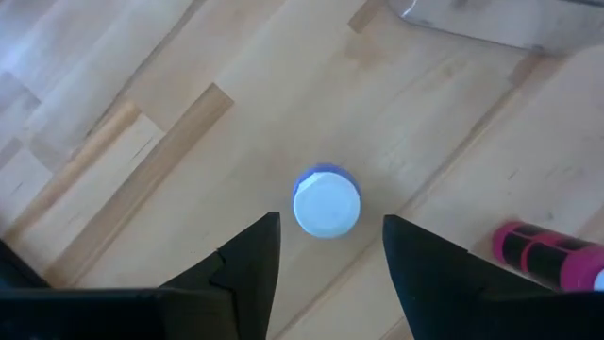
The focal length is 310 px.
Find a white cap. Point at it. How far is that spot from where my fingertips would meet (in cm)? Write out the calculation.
Where the fingertips would meet: at (332, 226), depth: about 11.0 cm
White cap: at (326, 196), depth: about 12.4 cm
Ahead = object depth - fingertip depth = 12.4 - 11.0 = 1.4 cm
Right of the fingertips: about -0.1 cm
Down from the fingertips: about -0.9 cm
Distance = sqrt(ahead^2 + right^2 + down^2) = sqrt(1.4^2 + (-0.1)^2 + (-0.9)^2) = 1.7 cm
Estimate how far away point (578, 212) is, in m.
0.213
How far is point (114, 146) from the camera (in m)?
0.229
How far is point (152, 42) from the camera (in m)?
0.227
